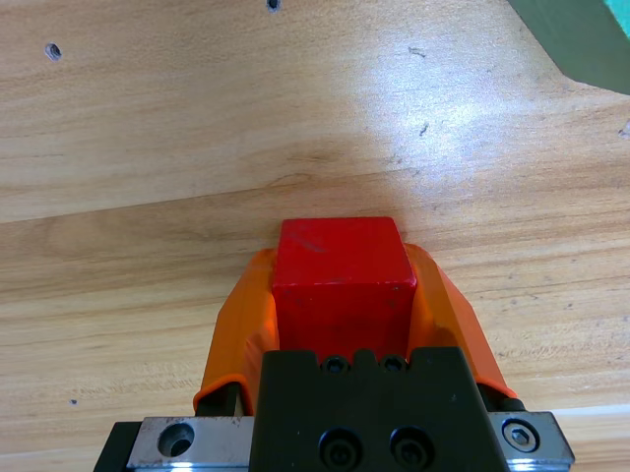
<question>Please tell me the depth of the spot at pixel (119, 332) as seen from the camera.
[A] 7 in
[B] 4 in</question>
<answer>[A]</answer>
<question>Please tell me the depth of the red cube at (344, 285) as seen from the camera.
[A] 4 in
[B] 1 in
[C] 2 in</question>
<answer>[A]</answer>
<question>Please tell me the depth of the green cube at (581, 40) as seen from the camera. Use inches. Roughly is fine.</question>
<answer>4 in</answer>
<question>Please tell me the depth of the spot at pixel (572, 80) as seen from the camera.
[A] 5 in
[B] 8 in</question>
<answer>[A]</answer>
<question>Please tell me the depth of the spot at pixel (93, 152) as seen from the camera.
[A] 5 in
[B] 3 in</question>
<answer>[A]</answer>
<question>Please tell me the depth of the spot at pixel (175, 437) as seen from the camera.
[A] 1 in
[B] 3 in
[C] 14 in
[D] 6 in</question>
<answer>[B]</answer>
